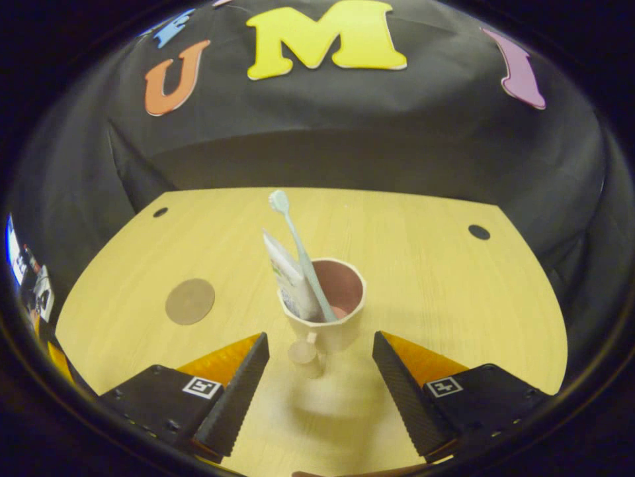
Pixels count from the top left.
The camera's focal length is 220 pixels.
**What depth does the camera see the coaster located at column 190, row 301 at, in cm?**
About 28.0 cm.

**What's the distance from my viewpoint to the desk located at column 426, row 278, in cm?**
About 30.0 cm.

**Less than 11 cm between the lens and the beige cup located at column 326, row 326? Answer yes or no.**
No.

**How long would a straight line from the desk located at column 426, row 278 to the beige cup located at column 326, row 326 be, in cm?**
About 22.3 cm.

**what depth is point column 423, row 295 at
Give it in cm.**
About 27.5 cm.

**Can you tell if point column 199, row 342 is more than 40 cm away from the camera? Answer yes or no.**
No.

